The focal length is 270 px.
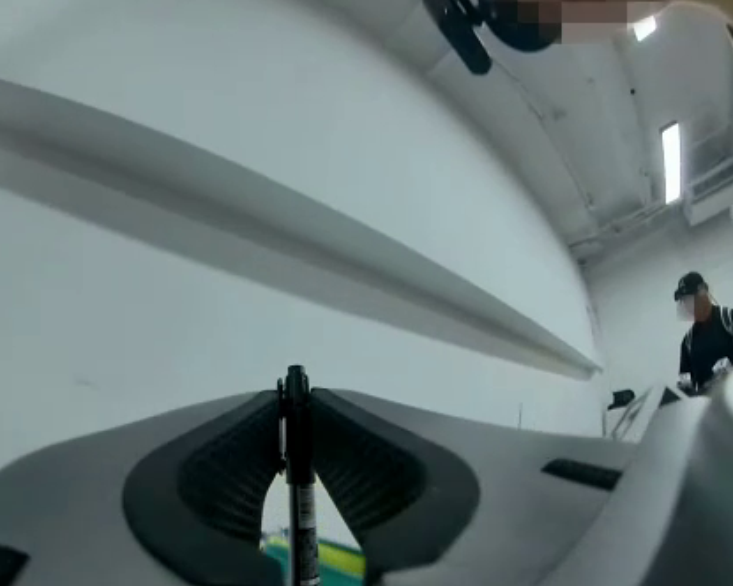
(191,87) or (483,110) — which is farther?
(483,110)

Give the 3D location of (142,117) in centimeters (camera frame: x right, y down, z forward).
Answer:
(-38.7, -31.8, 30.5)

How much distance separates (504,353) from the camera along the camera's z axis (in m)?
1.314

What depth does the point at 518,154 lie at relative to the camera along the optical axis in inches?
90.51

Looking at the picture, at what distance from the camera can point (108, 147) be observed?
327 mm

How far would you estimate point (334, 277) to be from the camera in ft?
2.353

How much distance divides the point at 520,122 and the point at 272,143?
7.934ft

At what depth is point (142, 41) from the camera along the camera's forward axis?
12.43 inches

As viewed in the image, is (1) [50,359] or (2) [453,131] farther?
(2) [453,131]

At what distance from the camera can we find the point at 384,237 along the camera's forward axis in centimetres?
66.4

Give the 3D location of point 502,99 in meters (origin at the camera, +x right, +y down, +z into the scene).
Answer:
(1.169, -1.464, 1.798)

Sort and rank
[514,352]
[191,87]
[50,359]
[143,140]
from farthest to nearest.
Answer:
[514,352] → [191,87] → [143,140] → [50,359]

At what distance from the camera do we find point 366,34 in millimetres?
1295

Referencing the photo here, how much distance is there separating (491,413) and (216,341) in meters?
1.110

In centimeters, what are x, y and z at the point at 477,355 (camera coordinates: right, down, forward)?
(46.5, 26.1, 112.5)

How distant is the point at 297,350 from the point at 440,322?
23.29 inches

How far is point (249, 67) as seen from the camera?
0.522m

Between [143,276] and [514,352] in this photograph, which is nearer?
[143,276]

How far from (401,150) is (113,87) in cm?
86.8

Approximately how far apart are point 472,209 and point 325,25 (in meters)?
1.162

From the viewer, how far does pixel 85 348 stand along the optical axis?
0.295 meters

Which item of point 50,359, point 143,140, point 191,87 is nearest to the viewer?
point 50,359

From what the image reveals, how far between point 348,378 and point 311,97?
0.789 meters
